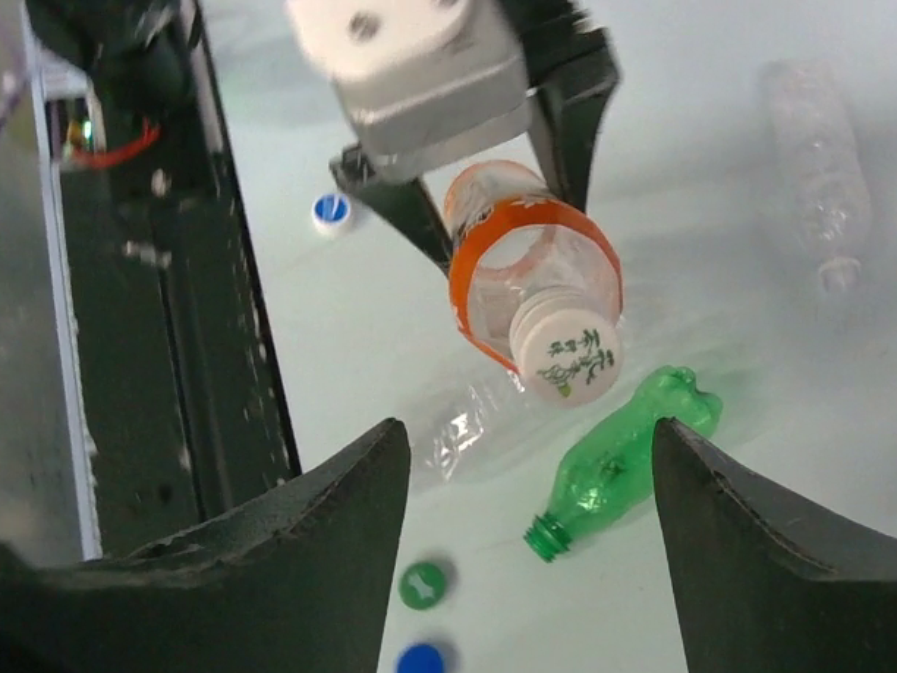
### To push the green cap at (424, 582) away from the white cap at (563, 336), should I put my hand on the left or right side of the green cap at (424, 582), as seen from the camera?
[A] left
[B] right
[B] right

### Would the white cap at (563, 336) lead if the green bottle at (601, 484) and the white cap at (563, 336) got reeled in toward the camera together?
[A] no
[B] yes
[B] yes

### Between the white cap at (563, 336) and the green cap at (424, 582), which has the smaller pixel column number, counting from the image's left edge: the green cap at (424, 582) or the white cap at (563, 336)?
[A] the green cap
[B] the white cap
[A] the green cap

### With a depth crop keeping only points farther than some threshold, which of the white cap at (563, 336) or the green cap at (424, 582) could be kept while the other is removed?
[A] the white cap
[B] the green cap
[B] the green cap

